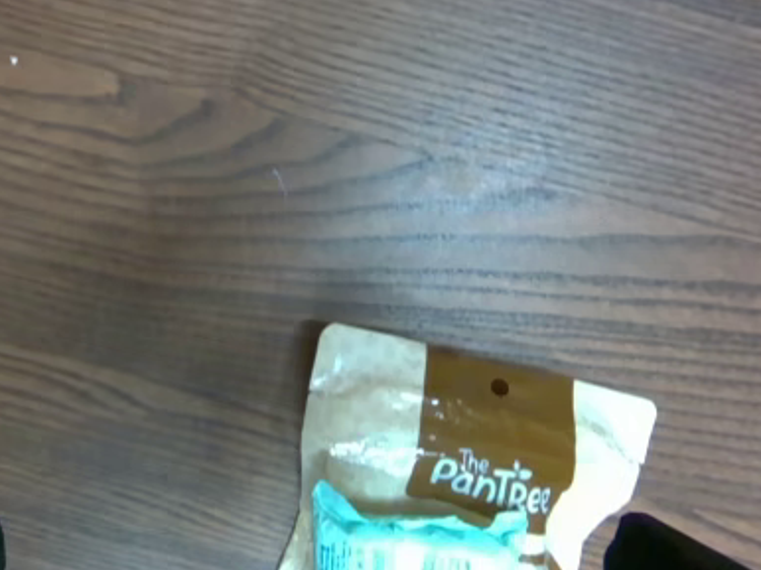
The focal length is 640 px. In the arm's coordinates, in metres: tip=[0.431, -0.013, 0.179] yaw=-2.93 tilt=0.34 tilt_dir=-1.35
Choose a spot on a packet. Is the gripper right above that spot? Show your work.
Packet: pixel (472, 442)
Spot straight below the gripper: (294, 342)
Offset right in the picture ≈ 0.068 m
Offset up in the picture ≈ -0.032 m
Picture right, in the arm's axes = (cos(yaw), sin(yaw)) = (cos(-2.93), sin(-2.93)) = (-0.978, -0.210)
Picture up, in the arm's axes = (-sin(yaw), cos(yaw)) = (0.210, -0.978)
Move = offset right × picture right + offset up × picture up = 0.068 × (-0.978, -0.210) + (-0.032) × (0.210, -0.978) = (-0.073, 0.017) m
Goal = tip + move = (0.431, -0.013) + (-0.073, 0.017) = (0.358, 0.004) m
Distance to move = √((-0.073)² + 0.017²) = 0.075 m
Lined up (within 0.02 m)? 0.075 ≥ 0.02, so no
